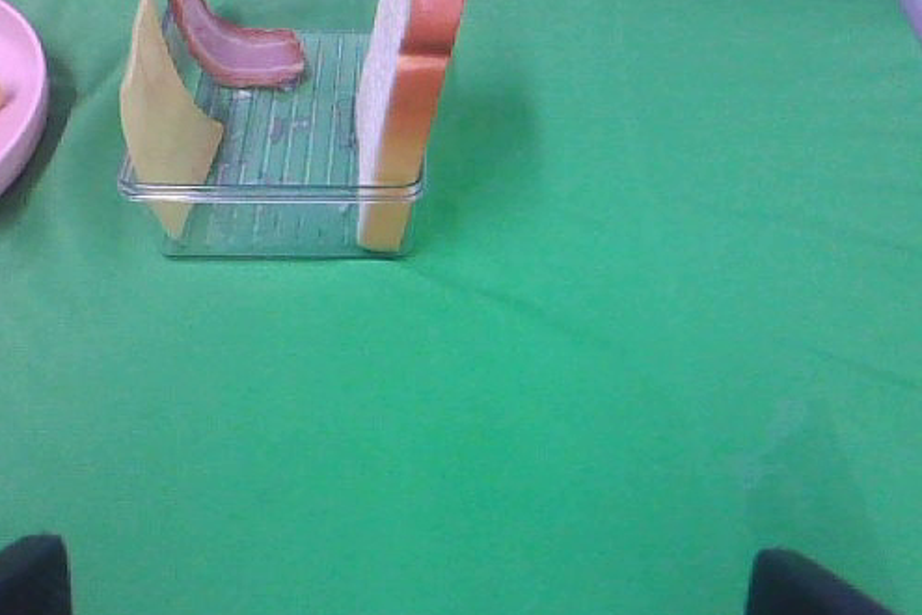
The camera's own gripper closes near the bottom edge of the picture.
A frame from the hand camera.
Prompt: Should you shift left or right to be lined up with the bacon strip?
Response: To bring the tool in line with the bacon strip, nudge it left.

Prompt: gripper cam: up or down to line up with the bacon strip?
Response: Pointing the TCP at the bacon strip means moving it in the image up.

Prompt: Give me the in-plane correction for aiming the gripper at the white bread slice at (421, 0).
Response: The horizontal and vertical correction to target the white bread slice at (421, 0) is 8mm right and 75mm up.

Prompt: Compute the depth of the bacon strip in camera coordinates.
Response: The bacon strip sits 506mm from the camera.

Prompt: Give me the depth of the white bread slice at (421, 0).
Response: The range from the camera to the white bread slice at (421, 0) is 342mm.

